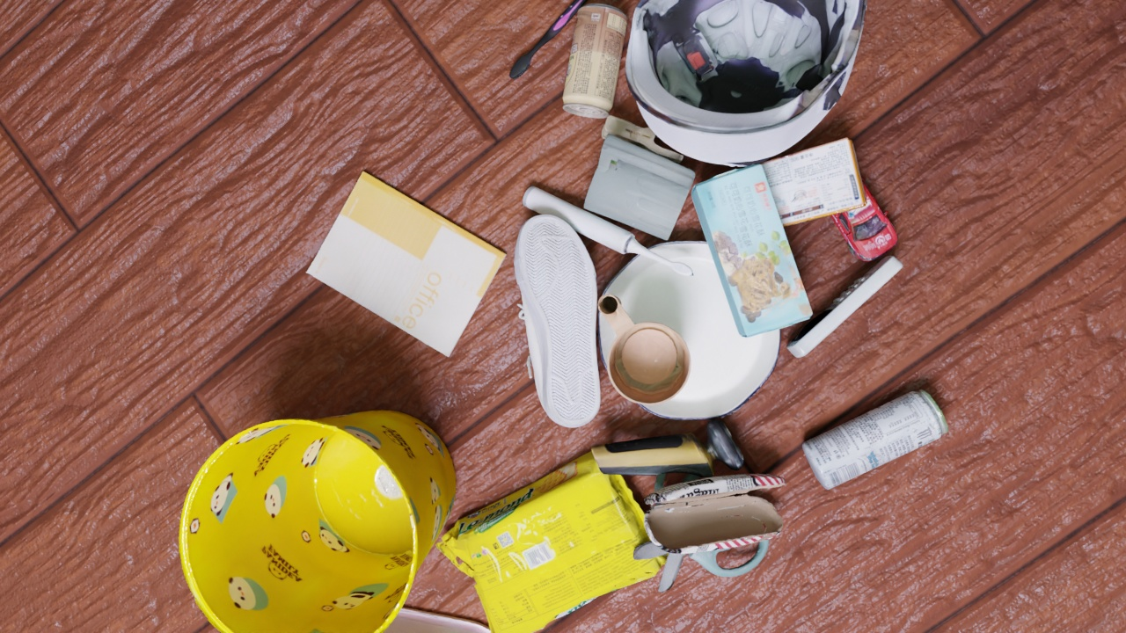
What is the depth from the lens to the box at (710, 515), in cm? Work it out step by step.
Edge pixels: (644, 523), (777, 510)
Actual span parallel to the image plane ≈ 14.4 cm
Apparent span = √((777 - 644)² + (523 - 510)²) = 134 px
Focal length ≈ 810 px
Distance = focal length · actual span / apparent span = 810 · 14.4 / 134 = 87.0 cm
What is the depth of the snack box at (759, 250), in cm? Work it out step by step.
Edge pixels: (724, 173), (778, 329)
Actual span parallel to the image plane ≈ 17.8 cm
Apparent span = √((778 - 724)² + (329 - 173)²) = 165 px
Distance = focal length · actual span / apparent span = 810 · 17.8 / 165 = 87.4 cm
